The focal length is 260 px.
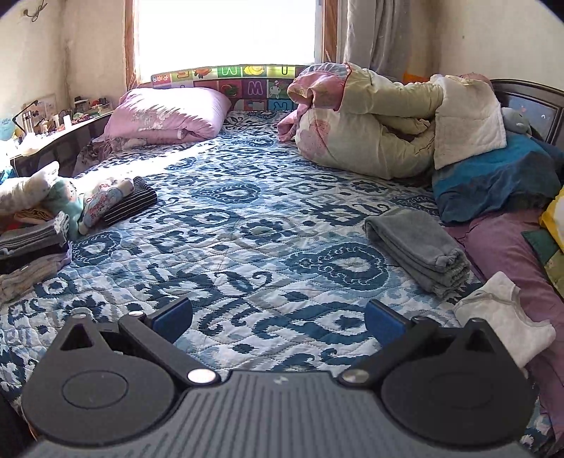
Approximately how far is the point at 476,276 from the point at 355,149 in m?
0.557

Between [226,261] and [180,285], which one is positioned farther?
[226,261]

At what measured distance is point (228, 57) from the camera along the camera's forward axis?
1514mm

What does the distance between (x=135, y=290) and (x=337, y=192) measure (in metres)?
0.625

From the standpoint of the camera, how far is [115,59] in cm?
139.0

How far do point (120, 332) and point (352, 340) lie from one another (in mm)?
370

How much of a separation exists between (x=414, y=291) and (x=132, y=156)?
4.360ft

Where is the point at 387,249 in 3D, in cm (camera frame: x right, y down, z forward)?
(24.4, 2.5, 55.6)

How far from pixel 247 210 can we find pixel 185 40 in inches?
65.32

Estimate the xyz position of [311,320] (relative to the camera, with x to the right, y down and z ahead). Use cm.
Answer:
(5.3, 13.4, 41.5)

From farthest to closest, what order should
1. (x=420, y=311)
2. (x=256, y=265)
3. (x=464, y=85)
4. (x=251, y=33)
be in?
1. (x=251, y=33)
2. (x=464, y=85)
3. (x=256, y=265)
4. (x=420, y=311)

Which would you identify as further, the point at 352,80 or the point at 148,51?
the point at 148,51

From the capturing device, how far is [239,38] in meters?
1.440

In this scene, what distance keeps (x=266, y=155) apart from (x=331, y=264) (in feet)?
2.271

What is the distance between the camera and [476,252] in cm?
51.0

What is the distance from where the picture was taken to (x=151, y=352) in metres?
0.064

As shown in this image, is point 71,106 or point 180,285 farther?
point 71,106

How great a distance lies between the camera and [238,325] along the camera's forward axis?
406 mm

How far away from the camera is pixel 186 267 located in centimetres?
51.2

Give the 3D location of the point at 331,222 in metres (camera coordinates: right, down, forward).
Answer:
(0.133, -0.042, 0.658)

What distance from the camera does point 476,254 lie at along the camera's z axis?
507 mm

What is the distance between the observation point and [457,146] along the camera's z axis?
68.3 cm

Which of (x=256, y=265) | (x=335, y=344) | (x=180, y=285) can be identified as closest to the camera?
(x=335, y=344)
